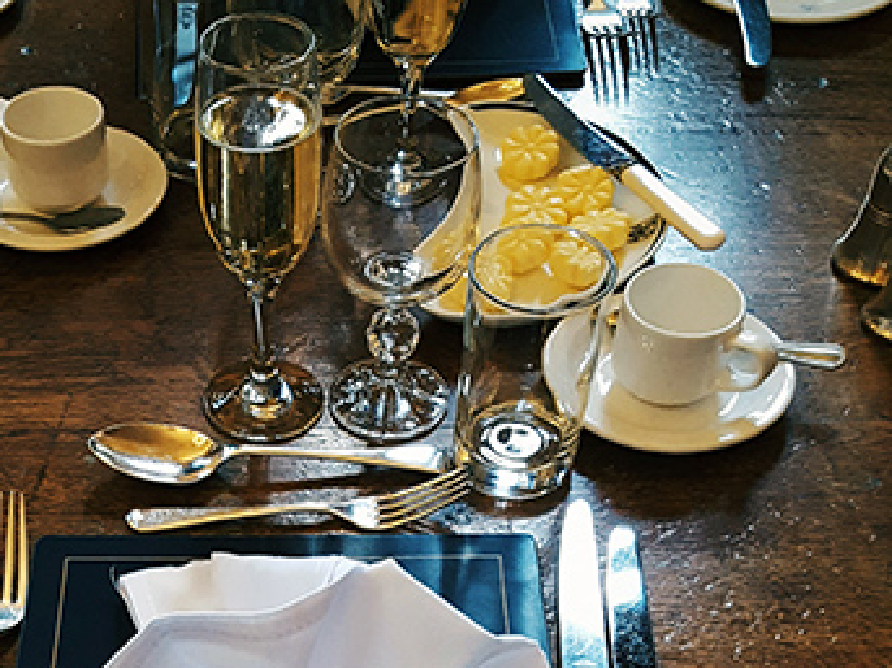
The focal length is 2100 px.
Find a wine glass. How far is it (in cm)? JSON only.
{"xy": [258, 201], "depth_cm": 95.9}
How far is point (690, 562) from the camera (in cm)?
96.0
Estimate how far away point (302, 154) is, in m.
0.954
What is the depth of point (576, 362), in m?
0.965
